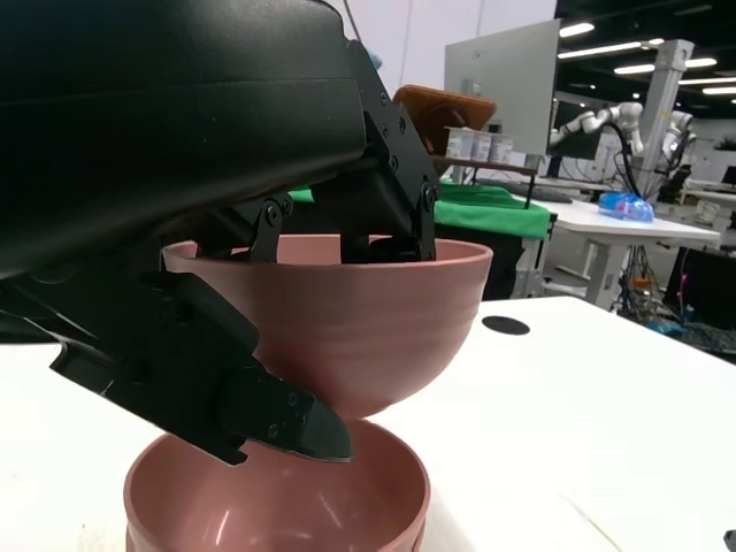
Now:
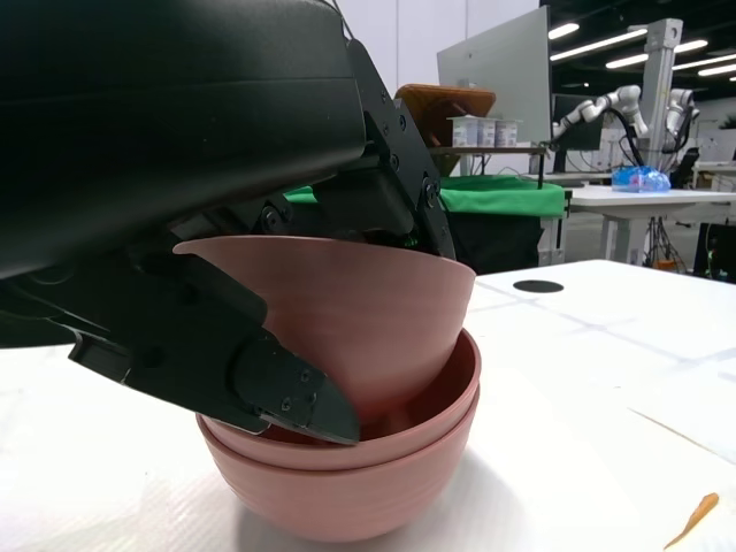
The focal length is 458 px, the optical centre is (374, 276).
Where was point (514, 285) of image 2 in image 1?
[483, 321]
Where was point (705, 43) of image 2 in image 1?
[714, 61]
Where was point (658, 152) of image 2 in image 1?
[650, 171]
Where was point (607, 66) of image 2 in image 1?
[616, 71]
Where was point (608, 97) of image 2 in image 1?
[610, 111]
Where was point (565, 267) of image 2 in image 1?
[536, 303]
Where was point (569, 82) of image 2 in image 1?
[577, 82]
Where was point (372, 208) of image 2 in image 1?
moved
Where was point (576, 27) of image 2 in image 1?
[591, 27]
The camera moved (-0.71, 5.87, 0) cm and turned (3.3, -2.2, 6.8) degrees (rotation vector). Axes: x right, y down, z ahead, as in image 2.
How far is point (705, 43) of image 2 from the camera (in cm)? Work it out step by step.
Same point in image 1: (714, 61)
Lens distortion: small
Without the rotation = (714, 61) rotated by (-3.3, 2.2, -6.8) degrees = (705, 47)
Parallax in y = 47 - 43 = 4 px, too small to triangulate
Depth by eye: about 464.0 cm
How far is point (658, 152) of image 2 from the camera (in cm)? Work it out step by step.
Same point in image 1: (650, 171)
Lens distortion: small
Without the rotation = (650, 171) rotated by (-3.3, 2.2, -6.8) degrees = (657, 163)
Parallax in y = 163 - 152 = 11 px
Pixels from centre = 163 - 276 = -113 px
Depth = (focal length * move down - pixels from centre * move ahead) / parallax = (458 * 5.87 - (-113) * 0) / 11 = (2688.46 - 0) / 11 = 2688.46 / 11 = 244.4 cm
